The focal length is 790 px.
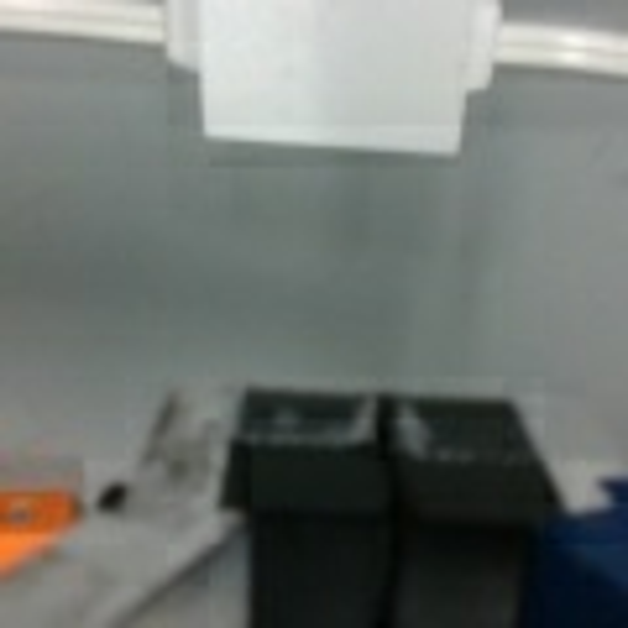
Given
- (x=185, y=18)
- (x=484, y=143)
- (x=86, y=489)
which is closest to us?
(x=185, y=18)

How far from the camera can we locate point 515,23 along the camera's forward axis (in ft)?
0.506

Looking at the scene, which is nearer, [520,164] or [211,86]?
[211,86]

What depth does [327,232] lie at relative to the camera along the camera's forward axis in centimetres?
16.9

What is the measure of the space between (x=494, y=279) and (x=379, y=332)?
1.11 inches

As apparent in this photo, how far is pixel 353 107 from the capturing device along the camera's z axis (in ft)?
0.438

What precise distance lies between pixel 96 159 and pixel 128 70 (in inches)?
0.73

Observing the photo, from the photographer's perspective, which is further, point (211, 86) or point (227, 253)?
point (227, 253)

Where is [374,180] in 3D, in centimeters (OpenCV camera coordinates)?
(0.7, -3.3, 16.6)

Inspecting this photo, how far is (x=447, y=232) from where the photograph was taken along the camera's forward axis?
0.171 meters

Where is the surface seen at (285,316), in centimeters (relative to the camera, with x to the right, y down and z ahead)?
(-1.2, -0.5, 17.6)

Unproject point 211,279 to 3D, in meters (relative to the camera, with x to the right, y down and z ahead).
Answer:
(-0.028, -0.013, 0.171)

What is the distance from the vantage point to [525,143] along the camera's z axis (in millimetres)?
165

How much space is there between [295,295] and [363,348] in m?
0.020

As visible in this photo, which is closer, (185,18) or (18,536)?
(185,18)

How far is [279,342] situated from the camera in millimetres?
179

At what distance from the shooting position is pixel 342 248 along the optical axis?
171 millimetres

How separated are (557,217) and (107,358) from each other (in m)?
0.104

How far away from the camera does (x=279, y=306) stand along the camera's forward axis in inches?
6.89

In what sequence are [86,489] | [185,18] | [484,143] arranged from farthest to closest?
1. [86,489]
2. [484,143]
3. [185,18]

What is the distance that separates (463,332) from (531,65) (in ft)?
0.194

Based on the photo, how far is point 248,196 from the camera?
165mm

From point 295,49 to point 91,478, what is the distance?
11.3 centimetres
